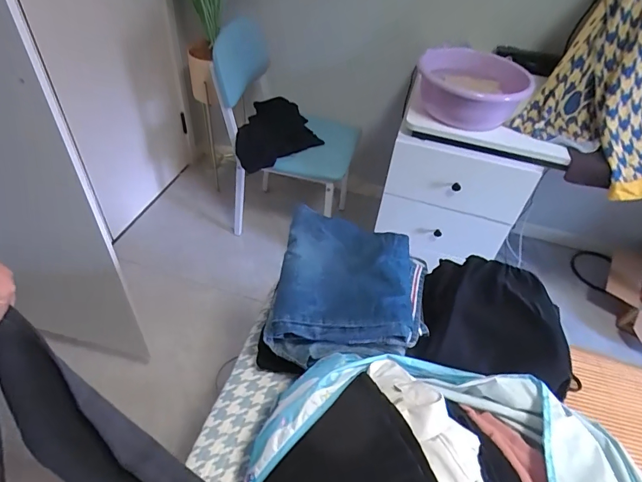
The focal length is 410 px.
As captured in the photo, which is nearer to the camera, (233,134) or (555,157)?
(555,157)

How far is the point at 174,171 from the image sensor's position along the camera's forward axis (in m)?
1.822

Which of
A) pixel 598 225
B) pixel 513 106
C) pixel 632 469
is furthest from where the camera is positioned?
pixel 598 225

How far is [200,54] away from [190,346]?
1083 mm

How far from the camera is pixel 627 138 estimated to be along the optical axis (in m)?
1.055

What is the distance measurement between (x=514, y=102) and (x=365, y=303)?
675mm

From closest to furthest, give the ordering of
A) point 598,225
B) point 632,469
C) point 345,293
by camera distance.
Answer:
point 632,469
point 345,293
point 598,225

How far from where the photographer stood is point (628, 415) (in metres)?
0.826

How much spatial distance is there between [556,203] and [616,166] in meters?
0.689

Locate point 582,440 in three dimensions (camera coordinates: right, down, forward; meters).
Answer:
(0.363, 0.276, 0.571)

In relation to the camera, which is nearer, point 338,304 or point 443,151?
point 338,304

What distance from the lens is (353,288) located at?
752mm

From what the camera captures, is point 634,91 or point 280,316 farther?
point 634,91

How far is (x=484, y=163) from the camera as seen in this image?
1.101m

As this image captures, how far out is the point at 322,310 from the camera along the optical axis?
73.0 cm

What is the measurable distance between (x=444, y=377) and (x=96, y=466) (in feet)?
1.743

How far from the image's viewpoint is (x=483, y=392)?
0.653m

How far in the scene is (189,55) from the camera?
1.569 m

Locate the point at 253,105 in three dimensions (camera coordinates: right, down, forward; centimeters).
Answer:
(-26.1, -52.3, 159.0)

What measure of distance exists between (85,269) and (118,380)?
1.455 ft

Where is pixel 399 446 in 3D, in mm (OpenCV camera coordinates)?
(105, 273, 545)

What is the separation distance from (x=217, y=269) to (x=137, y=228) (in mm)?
372

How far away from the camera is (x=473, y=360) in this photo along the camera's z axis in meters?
0.687
